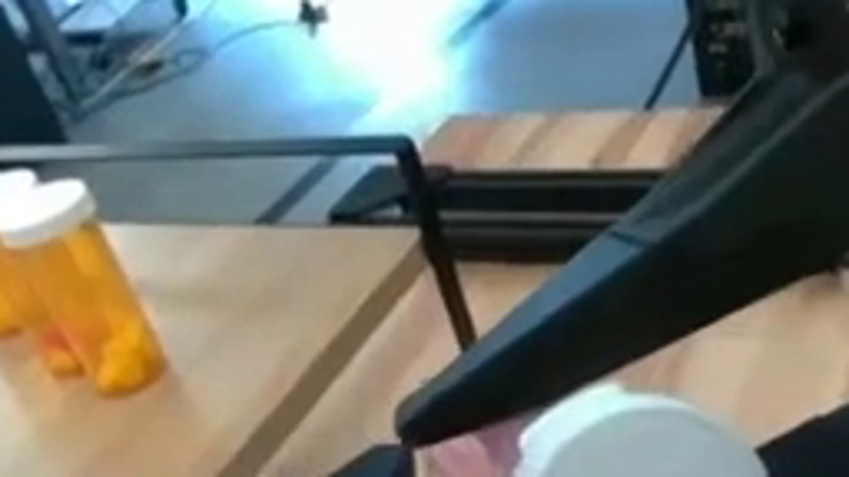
For the shortest reach from an image edge to the bottle at (51, 236), should the arm enter from the left or right edge?
Answer:
left
Would swinging the camera right bring the bottle at (51, 236) closer to the middle of the image?
Answer:
no
